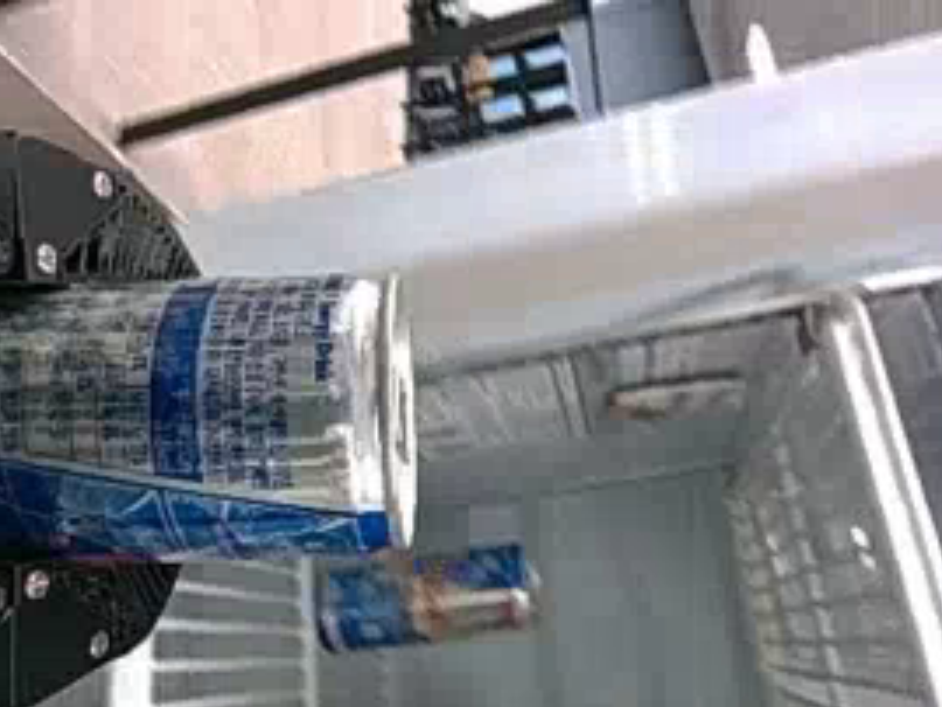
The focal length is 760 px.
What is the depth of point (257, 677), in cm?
39.9
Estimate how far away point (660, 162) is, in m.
0.239
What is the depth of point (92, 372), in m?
0.130
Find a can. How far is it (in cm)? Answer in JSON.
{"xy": [152, 421], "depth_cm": 12.8}
